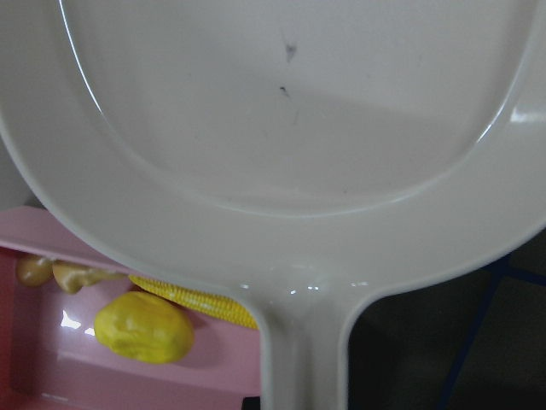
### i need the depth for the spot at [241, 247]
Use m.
0.165 m

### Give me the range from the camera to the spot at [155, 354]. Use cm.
37.0 cm

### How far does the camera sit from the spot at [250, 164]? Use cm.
17.1 cm

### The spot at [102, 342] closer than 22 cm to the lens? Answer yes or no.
No

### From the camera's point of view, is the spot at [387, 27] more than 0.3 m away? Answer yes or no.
No

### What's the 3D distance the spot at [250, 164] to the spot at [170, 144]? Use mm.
35 mm

